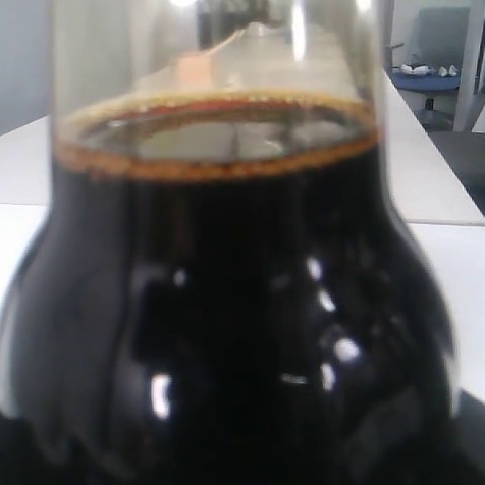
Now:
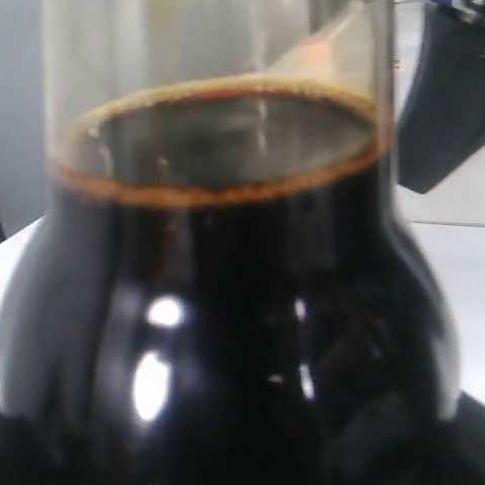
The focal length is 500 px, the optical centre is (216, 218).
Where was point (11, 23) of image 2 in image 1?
out of view
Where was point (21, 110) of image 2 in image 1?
out of view
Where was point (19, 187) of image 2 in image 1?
out of view
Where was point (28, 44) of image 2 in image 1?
out of view
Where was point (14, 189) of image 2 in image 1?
out of view
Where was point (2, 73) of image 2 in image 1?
out of view
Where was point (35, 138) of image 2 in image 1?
out of view
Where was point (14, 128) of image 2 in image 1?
out of view
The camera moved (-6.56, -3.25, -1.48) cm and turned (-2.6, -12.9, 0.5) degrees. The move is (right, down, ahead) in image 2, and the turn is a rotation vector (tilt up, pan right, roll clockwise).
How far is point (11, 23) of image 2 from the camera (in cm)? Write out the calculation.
Same point in image 1: out of view, so can't triangulate
Depth: about 100.1 cm
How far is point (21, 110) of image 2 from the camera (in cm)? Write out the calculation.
Same point in image 1: out of view, so can't triangulate
Depth: about 104.9 cm
